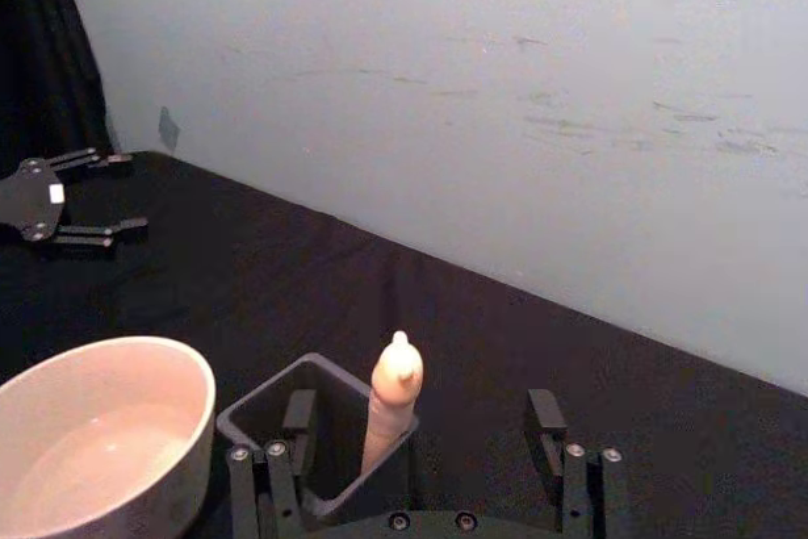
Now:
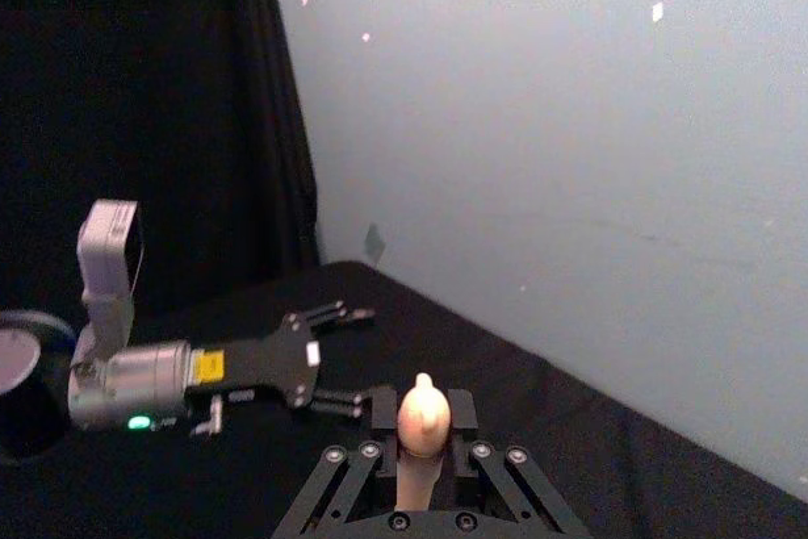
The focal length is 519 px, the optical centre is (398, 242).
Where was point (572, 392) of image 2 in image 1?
[350, 238]
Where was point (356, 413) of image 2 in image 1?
[107, 242]
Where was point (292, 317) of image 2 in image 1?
[32, 162]
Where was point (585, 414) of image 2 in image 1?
[359, 253]
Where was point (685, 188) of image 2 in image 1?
[423, 26]
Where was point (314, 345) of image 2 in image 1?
[58, 186]
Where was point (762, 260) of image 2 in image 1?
[482, 87]
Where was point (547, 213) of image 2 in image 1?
[318, 68]
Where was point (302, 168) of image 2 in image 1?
[79, 51]
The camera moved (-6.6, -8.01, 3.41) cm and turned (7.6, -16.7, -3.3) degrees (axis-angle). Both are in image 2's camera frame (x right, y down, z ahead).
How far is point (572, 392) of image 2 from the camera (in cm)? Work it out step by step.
Match in image 1: (350, 238)
Lens distortion: small
With the camera's turn undone = (350, 238) rotated by (-7.6, 16.7, 3.3) degrees = (501, 310)
Disparity in y = 310 − 392 = -82 px
Pixels from centre = 310 − 242 = 68 px
Depth = (focal length × move down − pixels from centre × move ahead) / disparity = (519 × (-8.01) − 68 × 3.41) / (-82) = (-4157.19 − 231.88) / (-82) = -4389.07 / (-82) = 53.5 cm
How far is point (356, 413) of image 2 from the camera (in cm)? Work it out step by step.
Match in image 1: (107, 242)
Lens distortion: small
With the camera's turn undone = (107, 242) rotated by (-7.6, 16.7, 3.3) degrees = (280, 297)
Disparity in y = 297 − 413 = -116 px
Pixels from centre = 297 − 242 = 55 px
Depth = (focal length × move down − pixels from centre × move ahead) / disparity = (519 × (-8.01) − 55 × 3.41) / (-116) = (-4157.19 − 187.55) / (-116) = -4344.74 / (-116) = 37.5 cm
